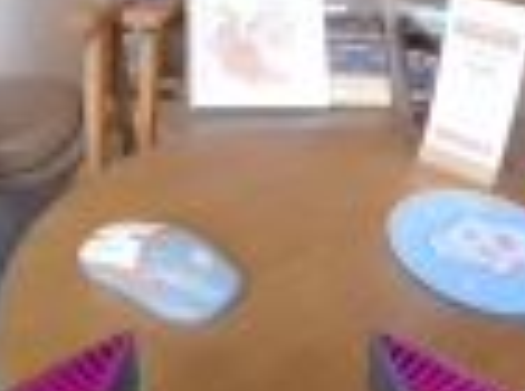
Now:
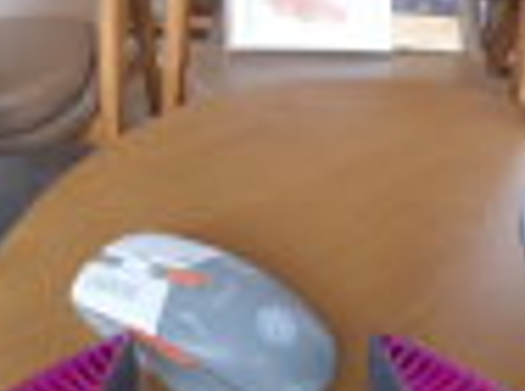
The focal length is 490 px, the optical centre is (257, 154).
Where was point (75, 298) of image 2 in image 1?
[82, 255]
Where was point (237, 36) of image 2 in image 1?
[197, 97]
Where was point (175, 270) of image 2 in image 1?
[144, 234]
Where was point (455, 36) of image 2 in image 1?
[385, 93]
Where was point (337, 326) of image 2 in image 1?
[243, 273]
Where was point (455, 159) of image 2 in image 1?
[345, 181]
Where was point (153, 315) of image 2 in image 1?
[130, 256]
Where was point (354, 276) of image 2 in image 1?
[258, 247]
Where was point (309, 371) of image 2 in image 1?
[220, 286]
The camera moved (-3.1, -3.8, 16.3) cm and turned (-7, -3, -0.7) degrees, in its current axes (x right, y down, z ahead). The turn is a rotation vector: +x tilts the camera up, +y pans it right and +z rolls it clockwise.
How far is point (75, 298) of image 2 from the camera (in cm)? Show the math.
In image 1: (82, 255)
Lens distortion: too large to triangulate
Depth by eye ~ 22.5 cm
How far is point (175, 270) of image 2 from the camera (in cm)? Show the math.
In image 1: (144, 234)
Lens distortion: small
Without the rotation = (144, 234) rotated by (7, 3, 0.7) degrees = (171, 172)
Shift in y = 172 - 270 = -98 px
Pixels from centre = 172 - 154 = 18 px
Depth = (focal length * move down - pixels from centre * move ahead) / shift = (490 * (-3.8) - 18 * 16.3) / (-98) = (-1862 - 293.4) / (-98) = -2155.4 / (-98) = 22.0 cm
